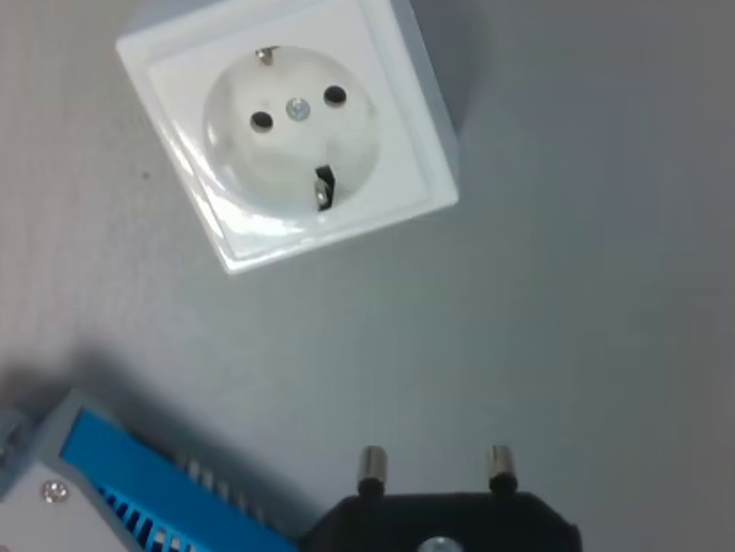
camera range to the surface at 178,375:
33.3 cm
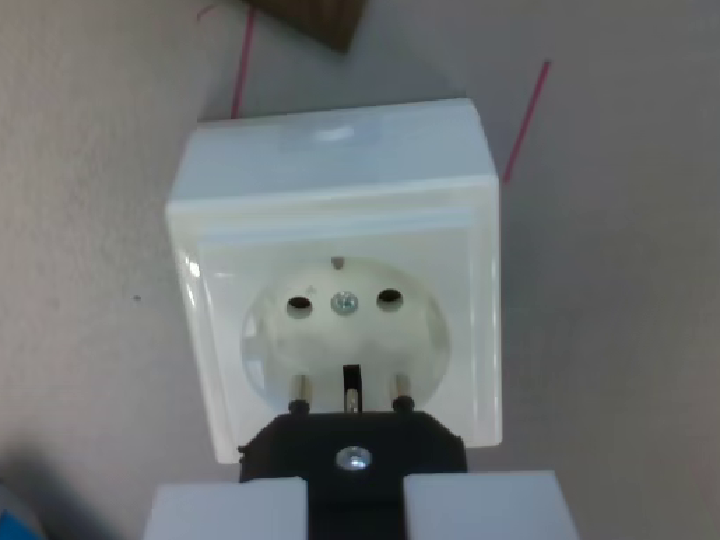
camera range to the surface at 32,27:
18.4 cm
